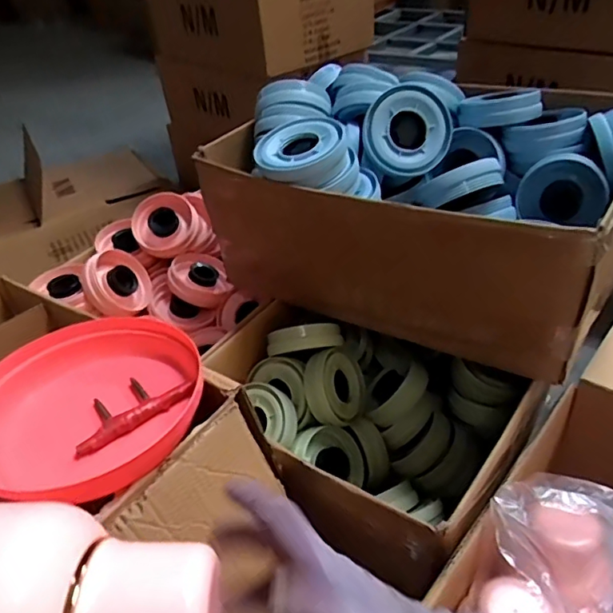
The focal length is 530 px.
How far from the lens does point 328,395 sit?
0.849 m

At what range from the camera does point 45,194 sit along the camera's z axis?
2.277 meters

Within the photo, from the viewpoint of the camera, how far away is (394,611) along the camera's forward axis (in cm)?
28.0

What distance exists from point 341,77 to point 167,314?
55.4 centimetres

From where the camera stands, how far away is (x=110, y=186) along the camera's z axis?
2214mm

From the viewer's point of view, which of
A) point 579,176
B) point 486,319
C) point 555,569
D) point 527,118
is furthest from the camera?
point 527,118

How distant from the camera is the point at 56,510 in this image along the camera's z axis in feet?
1.010

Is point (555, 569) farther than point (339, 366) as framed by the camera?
No

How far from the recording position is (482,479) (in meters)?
0.637

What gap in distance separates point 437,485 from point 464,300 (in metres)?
0.338

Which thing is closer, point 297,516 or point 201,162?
point 297,516

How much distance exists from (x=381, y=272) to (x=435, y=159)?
0.214 meters

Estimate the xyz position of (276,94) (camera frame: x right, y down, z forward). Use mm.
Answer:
(-49, -354, 893)

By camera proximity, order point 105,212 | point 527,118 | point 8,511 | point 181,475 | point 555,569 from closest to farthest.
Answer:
point 8,511
point 181,475
point 555,569
point 527,118
point 105,212

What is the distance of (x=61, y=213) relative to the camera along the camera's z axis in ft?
6.844

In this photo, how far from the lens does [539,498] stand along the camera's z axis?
0.572 metres

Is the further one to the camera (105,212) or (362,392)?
(105,212)

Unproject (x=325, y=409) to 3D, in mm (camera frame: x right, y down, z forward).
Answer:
(32, 168, 848)

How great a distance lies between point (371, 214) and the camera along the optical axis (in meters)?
0.681

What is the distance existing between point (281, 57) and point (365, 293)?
3.929 feet

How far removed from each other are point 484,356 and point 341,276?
0.241 metres

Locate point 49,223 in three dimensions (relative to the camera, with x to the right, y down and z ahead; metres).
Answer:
(-0.971, -0.313, 2.034)

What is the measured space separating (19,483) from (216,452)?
7.15 inches
